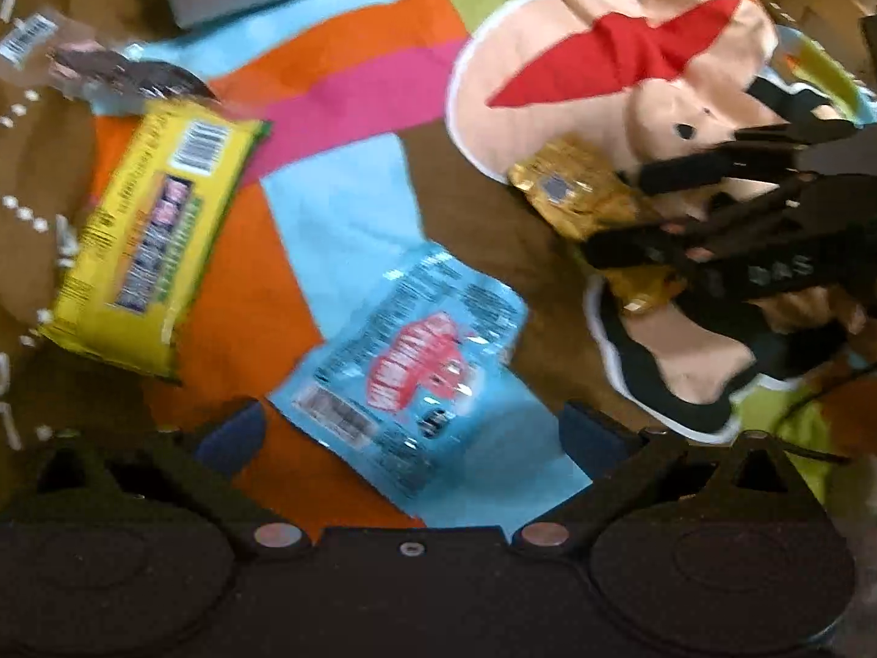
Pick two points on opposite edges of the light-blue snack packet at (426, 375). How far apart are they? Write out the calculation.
Physical size ≈ 6.3 cm
Edges: (352, 316), (485, 422)
Size in pixels = √((485 − 352)² + (422 − 316)²) = 170 px
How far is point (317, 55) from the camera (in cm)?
19.4
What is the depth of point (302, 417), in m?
0.15
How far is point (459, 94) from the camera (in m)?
0.20
